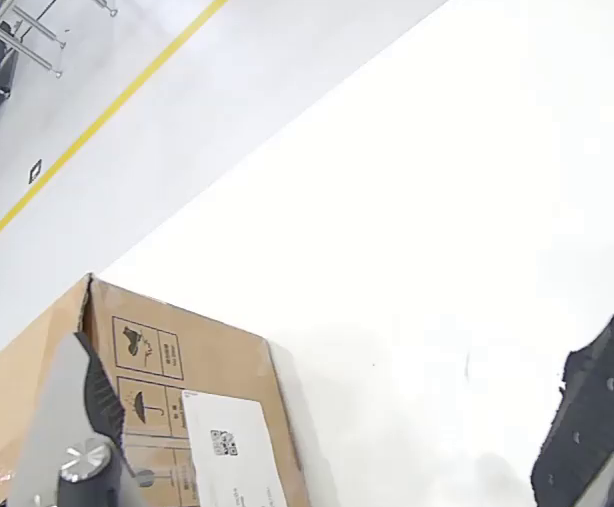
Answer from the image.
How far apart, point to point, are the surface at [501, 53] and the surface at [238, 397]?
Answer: approx. 316mm
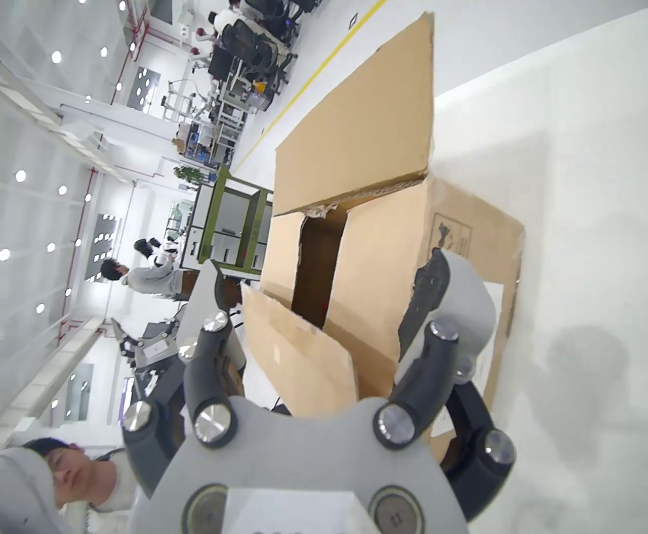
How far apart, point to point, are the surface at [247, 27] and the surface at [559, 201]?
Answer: approx. 4622mm
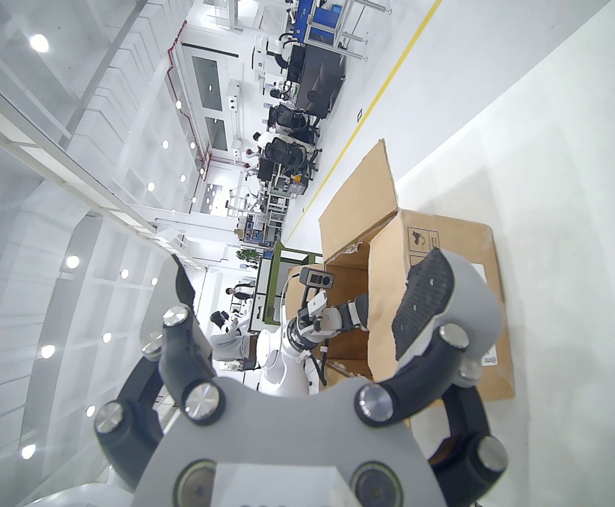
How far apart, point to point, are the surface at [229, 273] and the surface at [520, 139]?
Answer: approx. 7089mm
